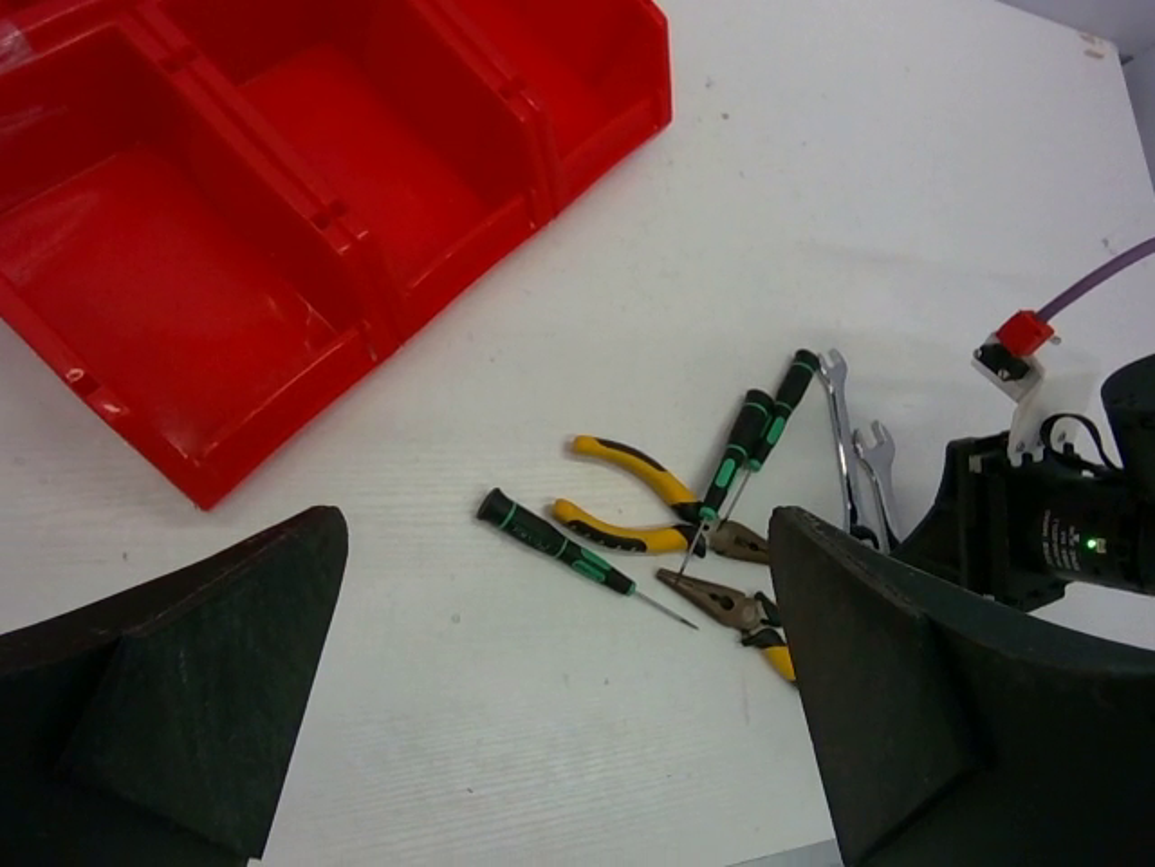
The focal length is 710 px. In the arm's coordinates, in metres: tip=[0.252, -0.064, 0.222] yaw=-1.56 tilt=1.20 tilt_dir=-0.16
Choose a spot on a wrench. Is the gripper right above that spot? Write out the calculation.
Wrench: pixel (876, 456)
Going straight down, the gripper lands at: (396, 593)
Error right in the image ≈ 0.321 m
Error up in the image ≈ 0.101 m
Image right, in the arm's axes = (cos(yaw), sin(yaw)) = (cos(-1.56), sin(-1.56)) = (0.011, -1.000)
Image up, in the arm's axes = (-sin(yaw), cos(yaw)) = (1.000, 0.011)
Move = error right * image right + error up * image up = 0.321 * (0.011, -1.000) + 0.101 * (1.000, 0.011) = (0.105, -0.320) m
Goal = tip + move = (0.252, -0.064) + (0.105, -0.320) = (0.357, -0.384) m
Length of the move = sqrt(0.105^2 + (-0.320)^2) = 0.337 m
Lined up (within 0.02 m)? 0.337 >= 0.02, so no
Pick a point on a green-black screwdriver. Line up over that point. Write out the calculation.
Green-black screwdriver: pixel (498, 510)
Going straight down, the gripper lands at: (396, 593)
Error right in the image ≈ 0.047 m
Error up in the image ≈ 0.042 m
Image right, in the arm's axes = (cos(yaw), sin(yaw)) = (cos(-1.56), sin(-1.56)) = (0.011, -1.000)
Image up, in the arm's axes = (-sin(yaw), cos(yaw)) = (1.000, 0.011)
Move = error right * image right + error up * image up = 0.047 * (0.011, -1.000) + 0.042 * (1.000, 0.011) = (0.043, -0.047) m
Goal = tip + move = (0.252, -0.064) + (0.043, -0.047) = (0.295, -0.111) m
Length of the move = sqrt(0.043^2 + (-0.047)^2) = 0.064 m
Lined up before moving (within 0.02 m)? 0.064 >= 0.02, so no
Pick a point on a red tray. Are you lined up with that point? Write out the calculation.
Red tray: pixel (255, 188)
Going straight down, the gripper lands at: (396, 593)
Error right in the image ≈ -0.082 m
Error up in the image ≈ 0.168 m
Image right, in the arm's axes = (cos(yaw), sin(yaw)) = (cos(-1.56), sin(-1.56)) = (0.011, -1.000)
Image up, in the arm's axes = (-sin(yaw), cos(yaw)) = (1.000, 0.011)
Move = error right * image right + error up * image up = -0.082 * (0.011, -1.000) + 0.168 * (1.000, 0.011) = (0.167, 0.084) m
Goal = tip + move = (0.252, -0.064) + (0.167, 0.084) = (0.419, 0.020) m
Length of the move = sqrt(0.167^2 + 0.084^2) = 0.187 m
Lined up (within 0.02 m)? 0.187 >= 0.02, so no
